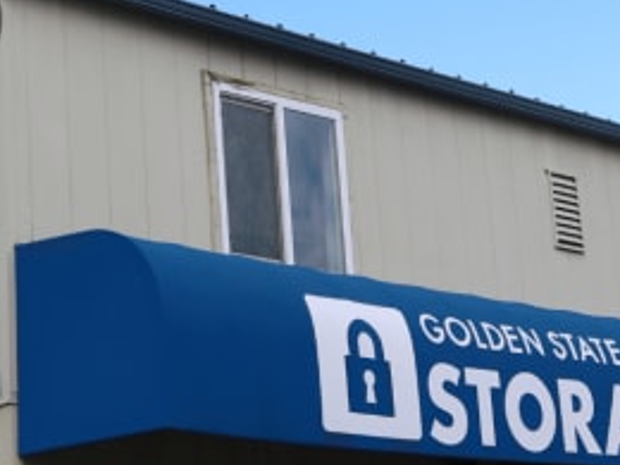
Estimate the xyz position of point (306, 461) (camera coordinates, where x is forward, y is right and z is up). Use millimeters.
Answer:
(13205, -27, -1398)

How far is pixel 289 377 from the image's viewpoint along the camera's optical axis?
11.3 meters

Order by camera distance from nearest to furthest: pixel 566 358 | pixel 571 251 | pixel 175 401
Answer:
1. pixel 175 401
2. pixel 566 358
3. pixel 571 251

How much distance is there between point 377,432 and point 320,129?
2.75m

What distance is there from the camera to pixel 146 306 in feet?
35.4

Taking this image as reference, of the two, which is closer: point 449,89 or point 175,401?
point 175,401

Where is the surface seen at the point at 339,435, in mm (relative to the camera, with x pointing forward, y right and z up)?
(11519, 152, -1078)

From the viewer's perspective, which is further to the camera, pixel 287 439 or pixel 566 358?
pixel 566 358

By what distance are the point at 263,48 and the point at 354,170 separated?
1028 mm

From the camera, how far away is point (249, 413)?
11.0m

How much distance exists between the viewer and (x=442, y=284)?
1448 cm

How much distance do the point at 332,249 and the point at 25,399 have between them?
2917 mm

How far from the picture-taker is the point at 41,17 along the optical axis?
12.1 meters

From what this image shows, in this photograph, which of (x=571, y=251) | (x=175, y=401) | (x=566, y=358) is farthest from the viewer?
(x=571, y=251)

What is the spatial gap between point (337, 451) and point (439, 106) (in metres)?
2.75

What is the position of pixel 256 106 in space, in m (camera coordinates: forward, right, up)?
(13.48, -0.34, 0.79)

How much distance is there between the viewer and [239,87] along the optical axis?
13.3 m

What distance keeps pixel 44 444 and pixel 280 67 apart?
349 centimetres

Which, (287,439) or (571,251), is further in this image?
(571,251)

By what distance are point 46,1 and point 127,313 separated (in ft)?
7.34

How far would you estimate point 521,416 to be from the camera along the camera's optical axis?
12.8 meters

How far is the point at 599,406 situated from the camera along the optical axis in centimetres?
1338

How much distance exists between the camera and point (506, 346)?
12.8 m
